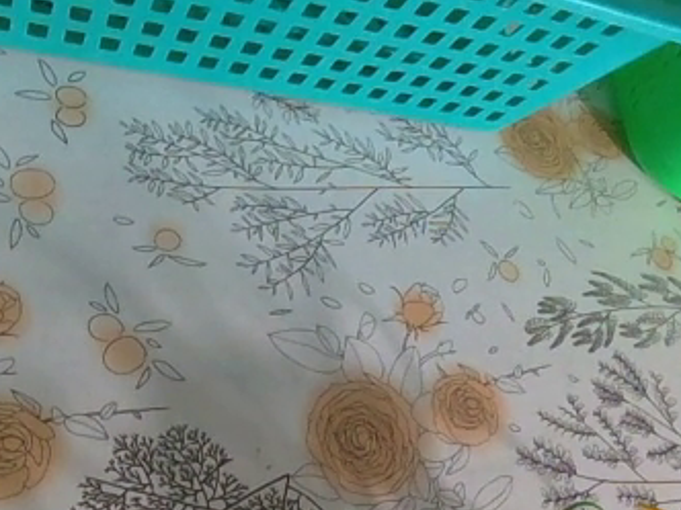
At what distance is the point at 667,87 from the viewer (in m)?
0.345

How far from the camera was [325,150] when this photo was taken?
304mm

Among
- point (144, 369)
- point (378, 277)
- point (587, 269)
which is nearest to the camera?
point (144, 369)

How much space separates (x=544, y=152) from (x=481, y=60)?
0.296ft

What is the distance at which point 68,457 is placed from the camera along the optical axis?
215mm

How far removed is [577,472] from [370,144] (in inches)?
5.74

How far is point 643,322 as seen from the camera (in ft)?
1.077

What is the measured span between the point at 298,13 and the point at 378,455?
13.9cm

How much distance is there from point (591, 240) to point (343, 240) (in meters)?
0.119

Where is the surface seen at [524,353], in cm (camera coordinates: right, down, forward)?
(6.9, 3.7, 29.5)

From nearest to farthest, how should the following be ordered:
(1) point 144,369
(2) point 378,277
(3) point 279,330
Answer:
1. (1) point 144,369
2. (3) point 279,330
3. (2) point 378,277

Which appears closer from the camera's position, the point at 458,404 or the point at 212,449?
the point at 212,449

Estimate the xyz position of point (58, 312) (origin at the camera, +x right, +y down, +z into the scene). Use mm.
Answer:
(-81, 17, 233)

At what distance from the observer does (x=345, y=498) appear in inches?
9.41

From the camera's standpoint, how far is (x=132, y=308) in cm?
24.3

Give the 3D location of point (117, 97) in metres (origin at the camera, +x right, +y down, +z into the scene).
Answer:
(-0.075, -0.053, 0.278)

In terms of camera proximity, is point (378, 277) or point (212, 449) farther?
point (378, 277)

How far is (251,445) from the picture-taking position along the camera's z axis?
236mm

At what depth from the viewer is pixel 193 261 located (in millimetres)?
259

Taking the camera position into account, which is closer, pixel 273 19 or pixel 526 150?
pixel 273 19

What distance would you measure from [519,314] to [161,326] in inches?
5.38

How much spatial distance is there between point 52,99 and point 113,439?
0.115 metres

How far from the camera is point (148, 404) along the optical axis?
23.0 centimetres
